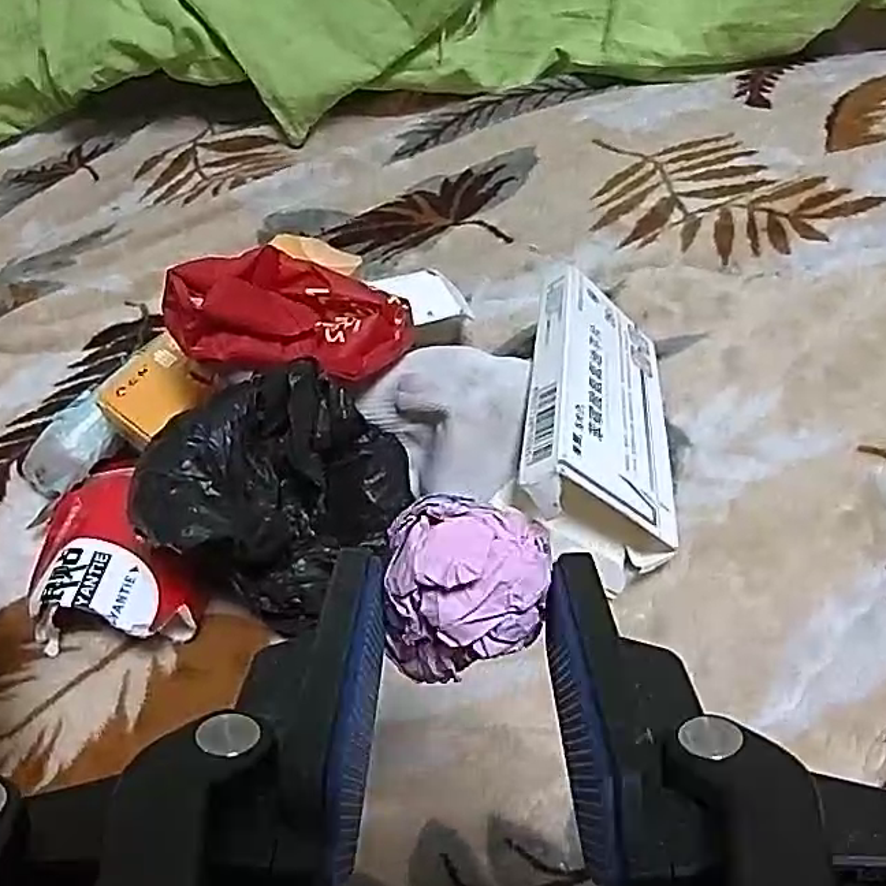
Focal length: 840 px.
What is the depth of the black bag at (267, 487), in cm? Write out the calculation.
Real span ≈ 7.0 cm
Endpoints: (201, 572), (346, 389)
Span in pixels = √((346 − 201)² + (572 − 389)²) = 233 px
Distance from the camera = focal length × real span / span in pixels = 840 × 7.0 / 233 = 25.2 cm
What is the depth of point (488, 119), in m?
0.557
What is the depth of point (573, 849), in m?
0.177
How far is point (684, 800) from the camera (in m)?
0.070
